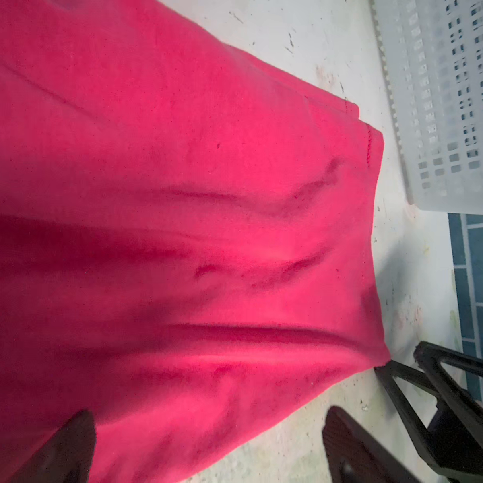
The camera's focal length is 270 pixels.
<question>Is a right pan the correct fix for the white perforated plastic basket seen at (468, 54) being off-centre?</question>
<answer>Yes.</answer>
<question>To slip past the white perforated plastic basket seen at (468, 54) without contact, should the gripper travel along the left or right part of the frame?</question>
<answer>Left.</answer>
